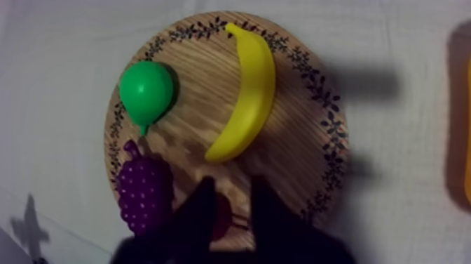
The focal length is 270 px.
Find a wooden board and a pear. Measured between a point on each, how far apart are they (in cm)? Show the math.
Wooden board: pixel (190, 78), depth ≈ 31.1 cm
Pear: pixel (146, 88), depth ≈ 26.9 cm
Offset across the image ≈ 4.2 cm
Depth offset = 31.1 - 26.9 = 4.2 cm
Straight-line distance = √(offset across the image² + depth offset²) = √(4.2² + 4.2²) = 5.9 cm
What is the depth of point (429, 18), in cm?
23.2
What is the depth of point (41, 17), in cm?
43.3
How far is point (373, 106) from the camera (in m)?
0.254
